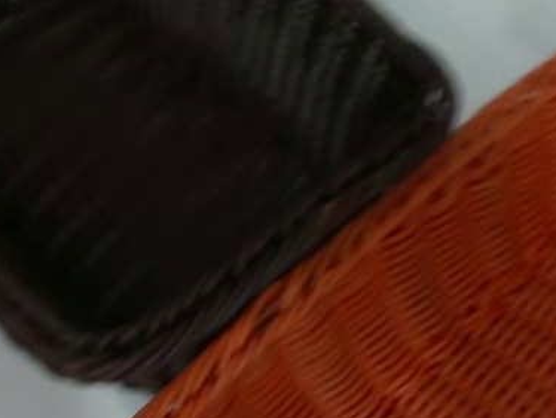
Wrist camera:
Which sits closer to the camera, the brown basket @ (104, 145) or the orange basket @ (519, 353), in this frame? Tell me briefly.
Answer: Should be the orange basket.
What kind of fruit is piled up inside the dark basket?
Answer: None, it looks empty
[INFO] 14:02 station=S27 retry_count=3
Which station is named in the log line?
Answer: S27
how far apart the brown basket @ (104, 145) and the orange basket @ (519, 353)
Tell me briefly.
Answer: Around 23.0 centimeters.
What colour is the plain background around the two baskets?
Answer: Pale grey
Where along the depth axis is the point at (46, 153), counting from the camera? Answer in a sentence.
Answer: It's 46.4 centimeters away.
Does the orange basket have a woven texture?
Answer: Yes, the orange basket has a woven texture.
